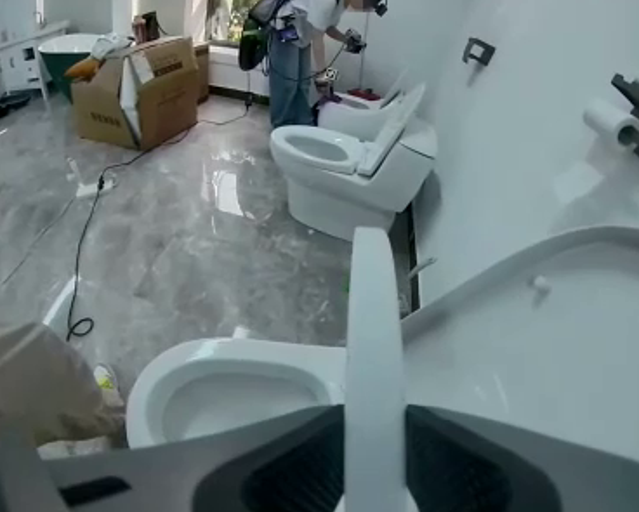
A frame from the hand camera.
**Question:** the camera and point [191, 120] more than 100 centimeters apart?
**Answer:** yes

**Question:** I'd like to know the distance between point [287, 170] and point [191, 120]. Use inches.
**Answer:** ~51.4 inches

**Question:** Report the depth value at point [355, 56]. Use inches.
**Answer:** ~76.0 inches

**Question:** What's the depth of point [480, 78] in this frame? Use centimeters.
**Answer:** ~98.1 centimeters

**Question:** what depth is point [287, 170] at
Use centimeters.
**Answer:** ~120.2 centimeters

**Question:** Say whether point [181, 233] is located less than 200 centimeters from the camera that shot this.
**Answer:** yes

